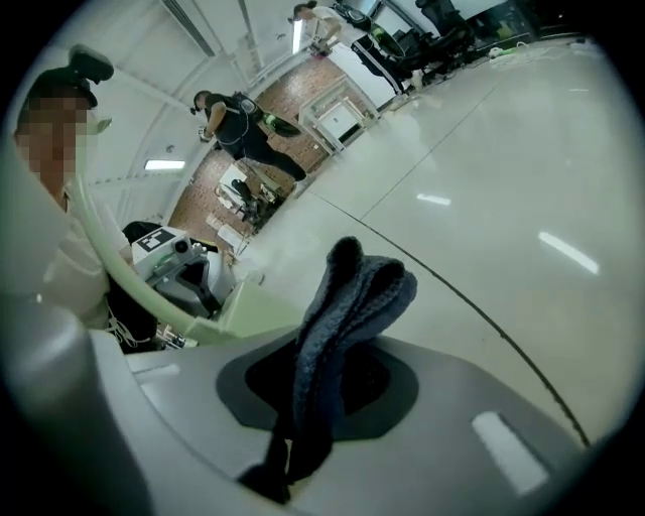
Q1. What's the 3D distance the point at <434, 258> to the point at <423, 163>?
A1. ~21.6 cm

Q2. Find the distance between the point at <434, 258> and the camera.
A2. ~12.6 cm

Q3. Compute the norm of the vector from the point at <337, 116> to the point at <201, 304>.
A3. ~410.5 cm

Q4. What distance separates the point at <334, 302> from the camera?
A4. ~6.9 cm

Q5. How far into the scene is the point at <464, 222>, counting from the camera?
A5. ~11.9 cm

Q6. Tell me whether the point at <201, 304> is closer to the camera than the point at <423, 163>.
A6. Yes

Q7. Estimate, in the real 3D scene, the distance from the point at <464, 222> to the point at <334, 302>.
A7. ~15.4 cm

